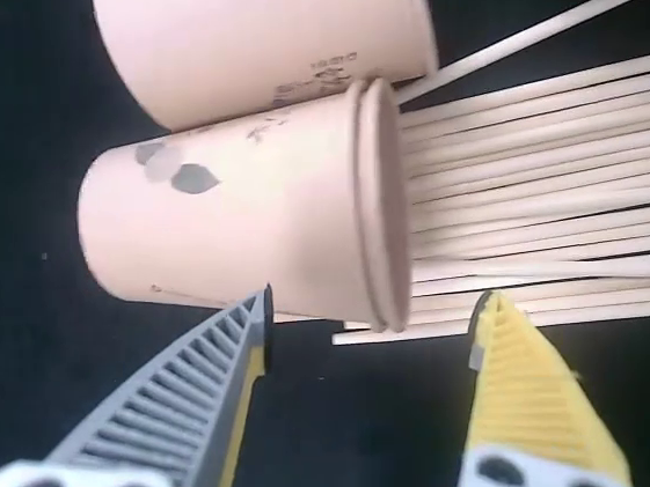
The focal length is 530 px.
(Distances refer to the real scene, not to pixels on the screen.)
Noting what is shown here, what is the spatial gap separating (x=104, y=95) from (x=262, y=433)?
153 millimetres

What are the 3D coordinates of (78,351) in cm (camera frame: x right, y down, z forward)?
(-10.5, 4.6, 22.8)

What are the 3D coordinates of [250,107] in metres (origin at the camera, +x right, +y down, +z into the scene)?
(-0.024, -0.044, 0.169)

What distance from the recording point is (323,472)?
8.93 inches

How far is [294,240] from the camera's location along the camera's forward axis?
0.466ft

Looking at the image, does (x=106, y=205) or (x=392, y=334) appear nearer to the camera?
(x=106, y=205)

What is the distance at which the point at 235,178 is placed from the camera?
14.7 centimetres

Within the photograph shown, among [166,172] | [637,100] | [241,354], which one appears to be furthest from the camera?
[637,100]

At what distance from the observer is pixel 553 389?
0.10 meters

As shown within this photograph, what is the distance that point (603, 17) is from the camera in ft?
0.63

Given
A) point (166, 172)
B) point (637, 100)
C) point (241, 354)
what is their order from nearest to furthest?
point (241, 354), point (166, 172), point (637, 100)

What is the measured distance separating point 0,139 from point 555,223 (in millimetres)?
224

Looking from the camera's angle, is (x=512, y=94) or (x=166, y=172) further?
(x=512, y=94)

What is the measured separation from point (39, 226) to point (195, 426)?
0.17 metres

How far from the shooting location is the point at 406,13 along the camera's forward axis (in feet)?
0.47

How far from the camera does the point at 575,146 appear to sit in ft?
0.64

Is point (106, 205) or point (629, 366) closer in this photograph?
point (106, 205)

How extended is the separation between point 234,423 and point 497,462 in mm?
48

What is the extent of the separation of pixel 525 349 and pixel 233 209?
0.08 meters

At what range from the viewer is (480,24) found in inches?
7.68

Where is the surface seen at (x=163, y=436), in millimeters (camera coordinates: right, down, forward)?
(-26, 31, 85)

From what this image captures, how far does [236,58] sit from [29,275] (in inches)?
5.43

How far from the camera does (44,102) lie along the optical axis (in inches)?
8.36
